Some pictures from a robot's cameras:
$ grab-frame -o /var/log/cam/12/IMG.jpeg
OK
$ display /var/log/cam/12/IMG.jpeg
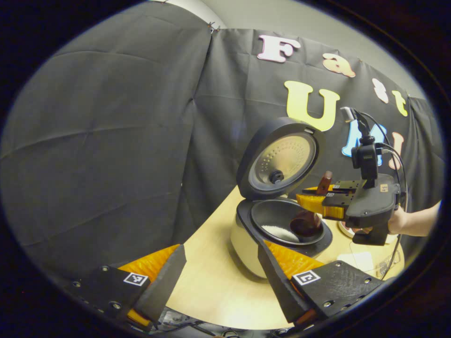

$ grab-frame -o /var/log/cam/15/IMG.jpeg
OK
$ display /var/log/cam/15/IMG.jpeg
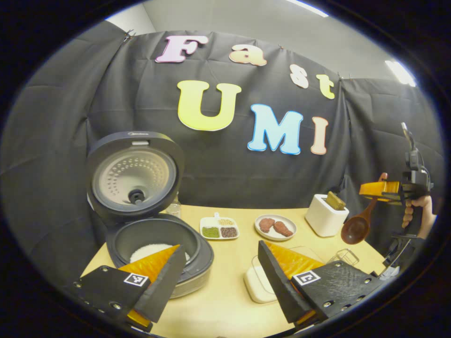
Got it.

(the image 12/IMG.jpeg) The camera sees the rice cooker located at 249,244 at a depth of 299 millimeters.
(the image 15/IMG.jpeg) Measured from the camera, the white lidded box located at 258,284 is 270 millimeters away.
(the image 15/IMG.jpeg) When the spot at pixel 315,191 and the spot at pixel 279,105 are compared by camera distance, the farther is the spot at pixel 315,191.
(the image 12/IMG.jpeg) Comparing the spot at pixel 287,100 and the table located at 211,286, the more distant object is the spot at pixel 287,100.
